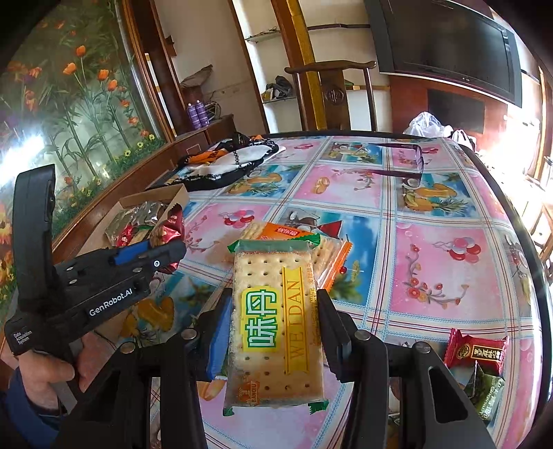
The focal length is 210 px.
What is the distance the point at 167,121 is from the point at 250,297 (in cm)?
154.5

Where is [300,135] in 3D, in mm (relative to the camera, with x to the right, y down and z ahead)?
(77, -293, 553)

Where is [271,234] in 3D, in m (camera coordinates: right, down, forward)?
(-0.002, -0.004, 0.230)

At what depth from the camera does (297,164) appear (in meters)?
0.41

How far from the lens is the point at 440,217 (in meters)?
0.21

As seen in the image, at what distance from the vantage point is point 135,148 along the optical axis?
1060 millimetres

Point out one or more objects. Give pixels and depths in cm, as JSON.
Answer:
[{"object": "green-labelled cracker pack", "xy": [277, 325], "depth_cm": 10.1}]

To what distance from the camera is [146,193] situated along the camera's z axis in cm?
38.2

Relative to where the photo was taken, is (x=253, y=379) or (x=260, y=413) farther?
(x=260, y=413)

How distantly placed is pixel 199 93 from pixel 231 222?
1.70m

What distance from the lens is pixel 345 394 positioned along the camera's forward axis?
11.6cm

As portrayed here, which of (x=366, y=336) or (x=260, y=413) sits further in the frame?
(x=260, y=413)

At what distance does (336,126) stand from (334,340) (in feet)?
3.54

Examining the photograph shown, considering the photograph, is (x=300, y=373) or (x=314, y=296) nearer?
(x=300, y=373)

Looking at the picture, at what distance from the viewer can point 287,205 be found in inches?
11.79

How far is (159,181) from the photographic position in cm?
54.1

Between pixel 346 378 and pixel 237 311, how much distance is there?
65 millimetres

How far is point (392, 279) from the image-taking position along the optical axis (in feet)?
0.58
